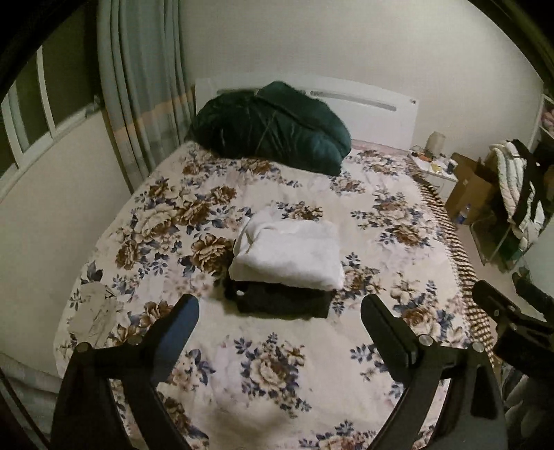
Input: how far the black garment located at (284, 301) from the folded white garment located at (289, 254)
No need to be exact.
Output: 0.12 m
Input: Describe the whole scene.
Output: A bedroom is seen from above a bed covered in a pale fabric with brown and dark flowers, with folded cloth items lying on it. A grey curtain hangs by a window on the left, and a small bedside table, a cardboard box and some hanging or draped clothes are on the right. Black gripper fingers reach in from the bottom of the view.
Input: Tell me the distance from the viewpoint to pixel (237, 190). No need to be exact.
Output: 0.90 m
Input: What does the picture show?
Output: A gripper's view of a bed with a floral cover, with folded white and black cloth items in the middle and a dark green bundle near the headboard.
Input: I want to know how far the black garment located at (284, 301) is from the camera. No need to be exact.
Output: 0.49 m
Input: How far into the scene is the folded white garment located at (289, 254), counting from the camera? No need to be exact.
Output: 0.47 m
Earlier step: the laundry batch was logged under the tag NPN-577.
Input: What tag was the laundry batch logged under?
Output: The laundry batch was logged under the tag NPN-577.
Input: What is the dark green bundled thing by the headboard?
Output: A heap of dark green fabric
